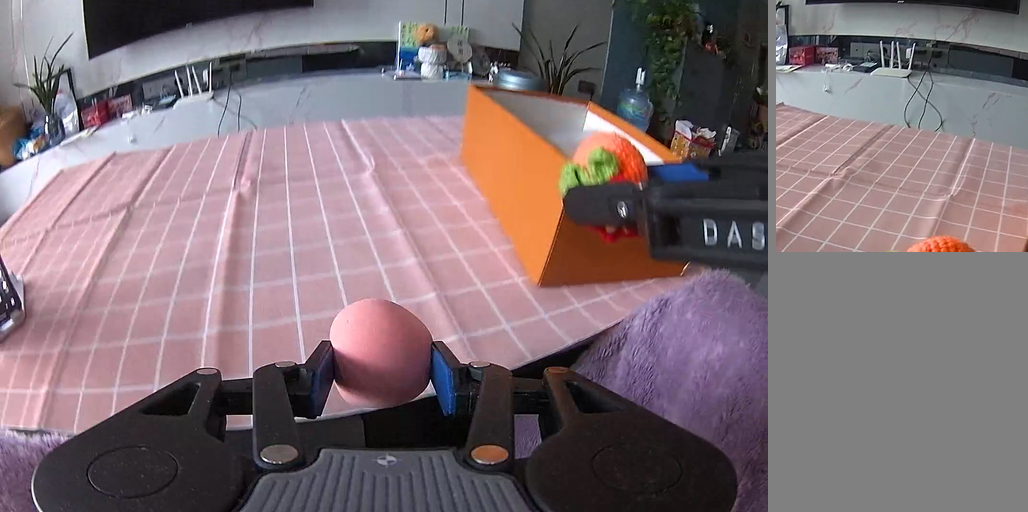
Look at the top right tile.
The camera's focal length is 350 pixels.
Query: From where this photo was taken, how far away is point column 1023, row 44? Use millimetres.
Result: About 1751 millimetres
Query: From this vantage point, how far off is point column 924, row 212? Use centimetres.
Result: About 46.0 centimetres
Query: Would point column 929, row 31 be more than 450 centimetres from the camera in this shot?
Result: No
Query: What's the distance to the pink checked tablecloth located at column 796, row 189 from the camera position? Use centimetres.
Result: About 50.7 centimetres
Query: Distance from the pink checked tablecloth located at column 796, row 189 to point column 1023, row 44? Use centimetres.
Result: About 155.7 centimetres
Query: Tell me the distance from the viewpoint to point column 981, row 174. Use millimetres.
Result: About 571 millimetres
